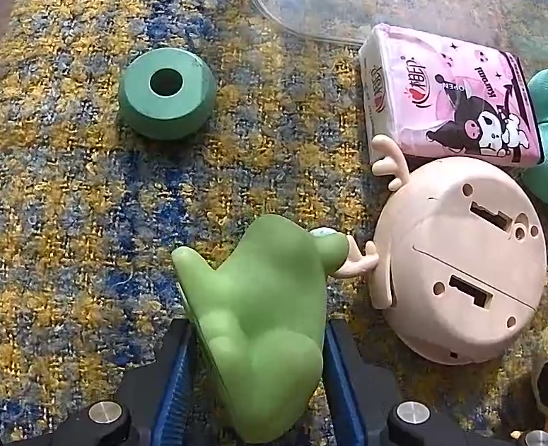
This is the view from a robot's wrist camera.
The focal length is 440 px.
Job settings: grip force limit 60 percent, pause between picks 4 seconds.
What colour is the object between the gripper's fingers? Light green.
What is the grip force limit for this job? The grip force limit is 60 percent.
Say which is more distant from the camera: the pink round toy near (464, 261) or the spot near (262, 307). pink round toy
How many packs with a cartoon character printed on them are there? There is one pack with a cartoon character on it.
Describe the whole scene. A gripper is reaching toward a smooth toy-like object lying on a woven, multicoloured fabric surface. Around it are a round object with small antler shapes, a ring-shaped piece with a hole in the middle, and a small printed packet. Part of a clear plastic item shows at the top edge.
